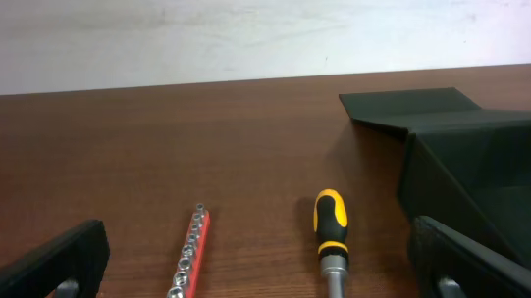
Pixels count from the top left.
fingertips—the screwdriver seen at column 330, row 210 distance? Tell me briefly. Answer: About 0.21 metres straight-line.
The gripper must shift which way to line up with the socket strip, left or right? Answer in a sentence. Answer: For the socket strip, it's left.
In the gripper's frame, where vertically is the socket strip compared with the gripper's line of pointing? Answer in a sentence. Answer: It's 0.14 metres down.
